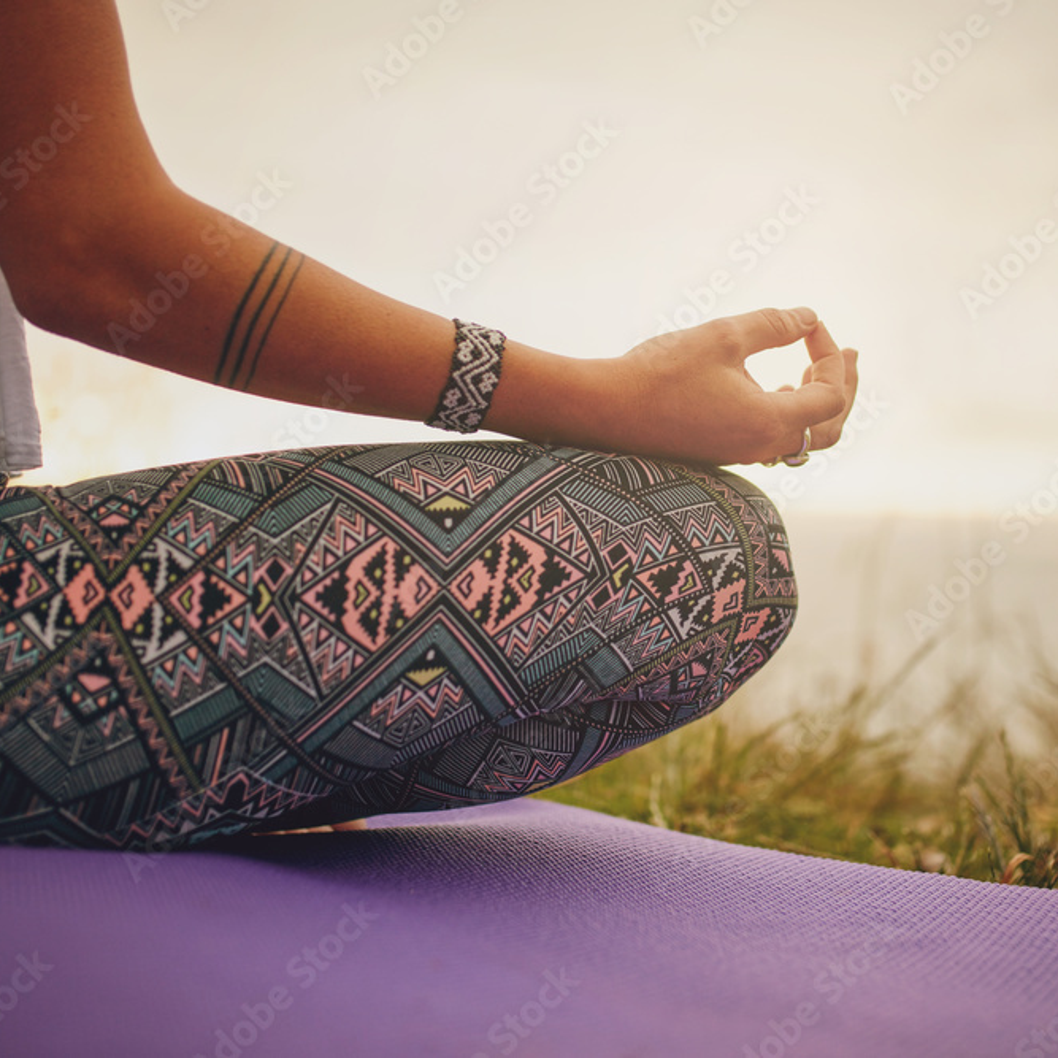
the black and white bracelet at (470,379) depth value: 456 mm
the spot at (73,126) z-depth: 395 mm
the spot at (535,410) or the spot at (276,660) in front: the spot at (276,660)
camera range to the spot at (364,325): 440 mm
